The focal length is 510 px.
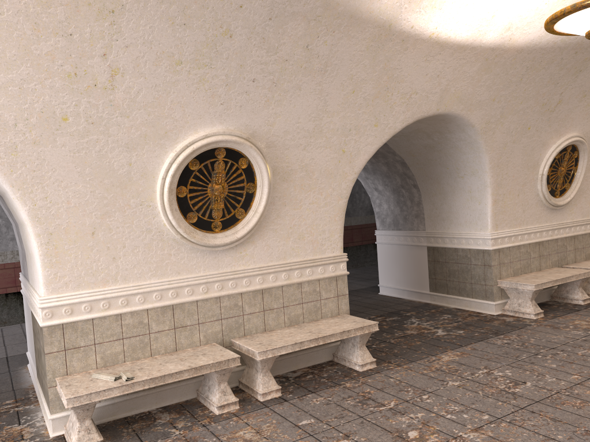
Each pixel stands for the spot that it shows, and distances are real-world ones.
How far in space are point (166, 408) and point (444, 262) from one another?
203 inches

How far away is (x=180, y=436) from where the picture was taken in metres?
4.29

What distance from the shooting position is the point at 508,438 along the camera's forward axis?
3.86 metres

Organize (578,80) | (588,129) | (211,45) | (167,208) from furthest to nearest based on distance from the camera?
(588,129) → (578,80) → (167,208) → (211,45)

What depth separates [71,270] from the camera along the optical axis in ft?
14.9

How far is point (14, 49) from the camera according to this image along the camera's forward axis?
3.67 m

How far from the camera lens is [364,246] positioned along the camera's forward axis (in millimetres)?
16903

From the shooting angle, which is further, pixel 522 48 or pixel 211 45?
pixel 522 48

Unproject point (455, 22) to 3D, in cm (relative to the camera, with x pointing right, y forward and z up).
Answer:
(164, 522, 203)

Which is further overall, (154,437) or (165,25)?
(154,437)

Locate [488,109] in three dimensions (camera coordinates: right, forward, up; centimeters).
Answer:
(253, 666, 146)

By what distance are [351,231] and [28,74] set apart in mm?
13304

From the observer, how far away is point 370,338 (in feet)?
22.4

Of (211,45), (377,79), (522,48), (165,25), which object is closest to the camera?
(165,25)

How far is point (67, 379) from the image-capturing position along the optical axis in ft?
14.5

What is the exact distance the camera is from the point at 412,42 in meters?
5.25

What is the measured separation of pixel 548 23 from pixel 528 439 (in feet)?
11.0

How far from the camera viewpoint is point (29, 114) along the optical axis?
4.00 meters

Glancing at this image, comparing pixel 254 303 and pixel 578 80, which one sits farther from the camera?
pixel 578 80

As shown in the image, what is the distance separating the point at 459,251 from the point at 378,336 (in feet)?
7.17

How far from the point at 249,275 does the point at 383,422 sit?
6.65 feet

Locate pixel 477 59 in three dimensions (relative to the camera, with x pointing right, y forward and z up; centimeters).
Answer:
(211, 589, 186)

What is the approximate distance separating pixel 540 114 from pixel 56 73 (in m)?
6.33
